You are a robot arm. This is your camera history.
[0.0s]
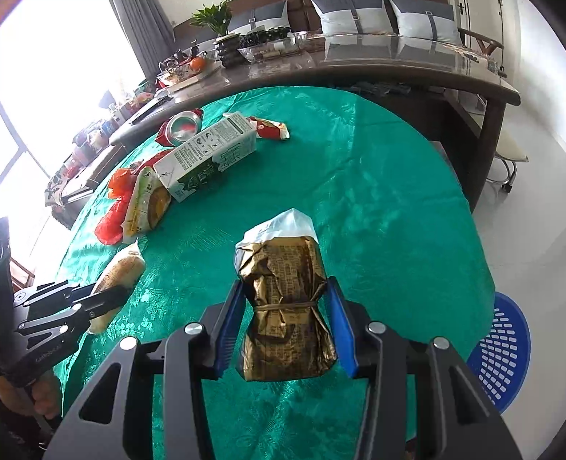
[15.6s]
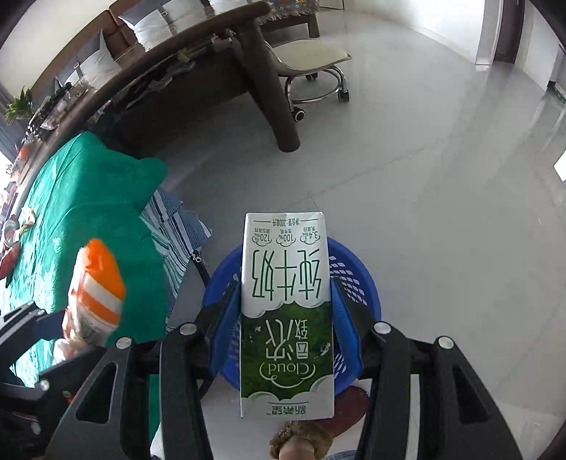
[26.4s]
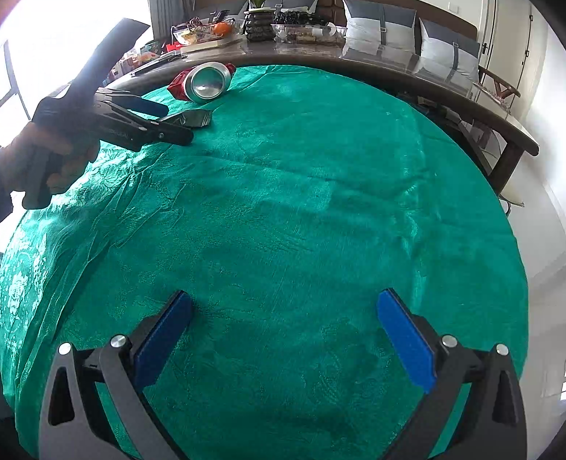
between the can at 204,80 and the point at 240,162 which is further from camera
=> the can at 204,80
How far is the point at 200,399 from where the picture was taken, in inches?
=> around 3.1 in
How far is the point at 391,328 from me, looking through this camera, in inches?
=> around 3.5 in
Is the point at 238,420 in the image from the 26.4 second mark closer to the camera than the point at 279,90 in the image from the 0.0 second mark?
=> yes
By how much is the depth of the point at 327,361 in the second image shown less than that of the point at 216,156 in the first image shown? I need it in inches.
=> 5.1 in
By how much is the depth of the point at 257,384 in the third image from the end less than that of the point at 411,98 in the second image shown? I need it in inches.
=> 24.4 in
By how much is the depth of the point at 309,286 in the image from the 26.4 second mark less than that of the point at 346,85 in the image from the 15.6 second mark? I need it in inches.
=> 23.1 in
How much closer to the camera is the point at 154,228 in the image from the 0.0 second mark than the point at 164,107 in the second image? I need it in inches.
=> 16.6 in
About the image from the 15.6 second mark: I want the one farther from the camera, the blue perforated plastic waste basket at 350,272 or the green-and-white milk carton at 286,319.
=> the blue perforated plastic waste basket
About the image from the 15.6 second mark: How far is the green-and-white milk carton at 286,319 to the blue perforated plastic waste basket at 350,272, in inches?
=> around 9.4 in
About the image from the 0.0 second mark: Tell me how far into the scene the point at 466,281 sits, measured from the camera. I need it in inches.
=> around 4.8 in
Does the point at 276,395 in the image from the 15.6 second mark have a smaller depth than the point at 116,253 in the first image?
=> yes
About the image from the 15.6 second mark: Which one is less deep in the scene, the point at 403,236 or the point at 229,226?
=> the point at 403,236
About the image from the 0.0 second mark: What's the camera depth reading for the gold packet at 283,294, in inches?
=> around 4.2 in
